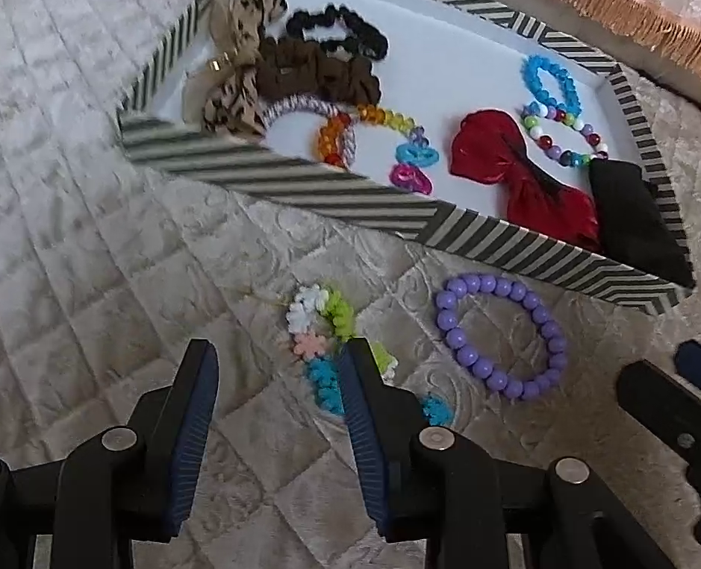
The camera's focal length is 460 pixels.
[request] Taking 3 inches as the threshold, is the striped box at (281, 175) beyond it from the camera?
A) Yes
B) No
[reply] A)
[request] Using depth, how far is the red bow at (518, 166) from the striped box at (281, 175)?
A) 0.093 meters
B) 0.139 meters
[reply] B)
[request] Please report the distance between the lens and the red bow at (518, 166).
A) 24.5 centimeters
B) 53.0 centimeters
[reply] A)
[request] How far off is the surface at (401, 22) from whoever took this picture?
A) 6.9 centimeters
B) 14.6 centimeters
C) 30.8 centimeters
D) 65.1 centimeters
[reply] C)
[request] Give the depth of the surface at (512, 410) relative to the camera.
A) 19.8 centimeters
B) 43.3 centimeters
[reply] A)
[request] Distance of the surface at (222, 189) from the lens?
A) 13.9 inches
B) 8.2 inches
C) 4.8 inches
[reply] B)
